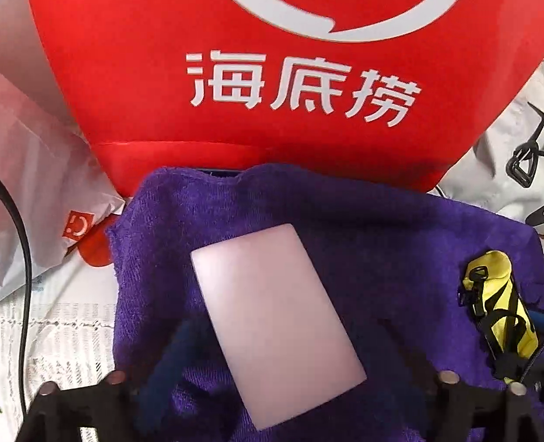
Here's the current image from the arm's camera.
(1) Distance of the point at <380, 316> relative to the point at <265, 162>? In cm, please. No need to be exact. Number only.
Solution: 11
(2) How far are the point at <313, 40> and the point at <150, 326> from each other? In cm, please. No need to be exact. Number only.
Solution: 13
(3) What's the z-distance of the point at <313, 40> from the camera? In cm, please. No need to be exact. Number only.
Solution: 8
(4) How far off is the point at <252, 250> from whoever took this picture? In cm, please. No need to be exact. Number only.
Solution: 12
